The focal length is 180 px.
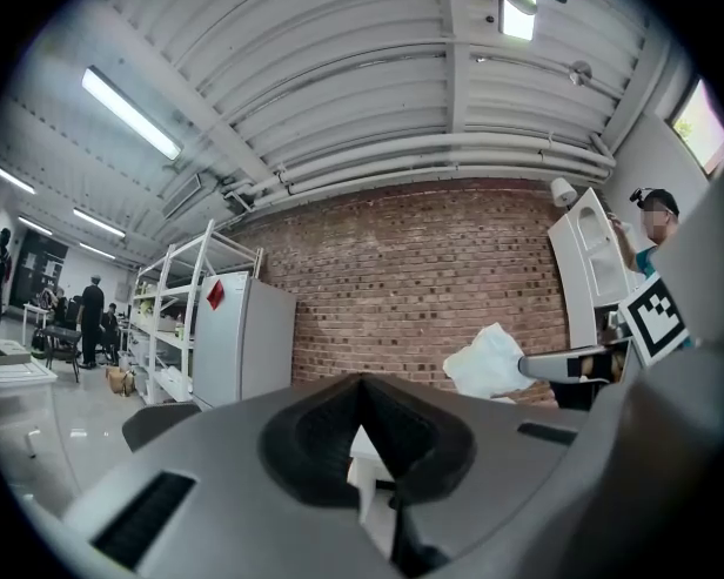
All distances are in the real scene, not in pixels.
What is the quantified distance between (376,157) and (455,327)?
1.526 meters

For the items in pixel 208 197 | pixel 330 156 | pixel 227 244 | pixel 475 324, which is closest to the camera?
pixel 475 324

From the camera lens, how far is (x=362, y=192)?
1583 millimetres

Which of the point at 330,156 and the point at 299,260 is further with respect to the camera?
the point at 299,260

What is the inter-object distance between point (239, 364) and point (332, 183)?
5.143ft

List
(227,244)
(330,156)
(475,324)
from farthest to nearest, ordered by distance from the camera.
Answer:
(227,244), (330,156), (475,324)

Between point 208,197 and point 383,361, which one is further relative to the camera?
point 208,197

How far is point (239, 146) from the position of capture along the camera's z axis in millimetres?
1166

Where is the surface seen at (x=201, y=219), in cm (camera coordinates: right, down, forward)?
(-211.2, -93.8, 175.4)

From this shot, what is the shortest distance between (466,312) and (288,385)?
4.536ft

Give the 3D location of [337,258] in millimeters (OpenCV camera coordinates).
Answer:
(-201, -256, 1453)

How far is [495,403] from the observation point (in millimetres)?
63

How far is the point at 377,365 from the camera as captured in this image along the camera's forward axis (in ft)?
3.824

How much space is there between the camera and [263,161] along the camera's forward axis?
149.1 centimetres

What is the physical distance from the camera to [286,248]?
64.48 inches

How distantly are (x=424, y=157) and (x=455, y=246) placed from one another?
749mm

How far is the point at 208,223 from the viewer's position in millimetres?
1853

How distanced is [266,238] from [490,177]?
2360mm

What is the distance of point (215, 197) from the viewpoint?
1.484 meters

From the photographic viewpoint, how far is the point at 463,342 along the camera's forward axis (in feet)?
3.477

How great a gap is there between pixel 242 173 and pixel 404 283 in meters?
2.115

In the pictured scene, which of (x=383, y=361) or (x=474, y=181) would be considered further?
(x=474, y=181)

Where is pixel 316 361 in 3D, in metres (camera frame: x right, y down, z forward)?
(-0.346, 0.552, 1.278)
